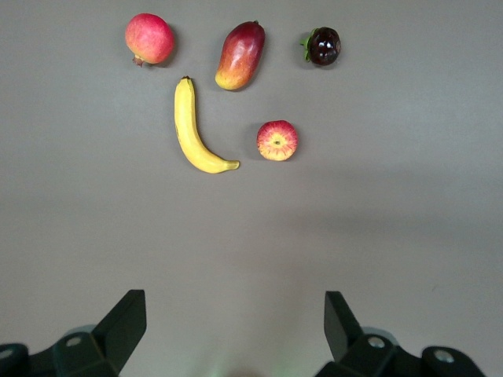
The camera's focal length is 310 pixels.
Query: If the image were flipped top-to-bottom, would the banana lie to the right or left of the dark fruit near (322,46)?
Result: left
Query: Along the camera's left-right direction, which way would the banana have to move to get farther from the dark fruit near (322,46): right or left?
Result: left
Query: Working up from the photo's lower edge, would the dark fruit near (322,46) be met sooner than the apple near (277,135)?
Result: no
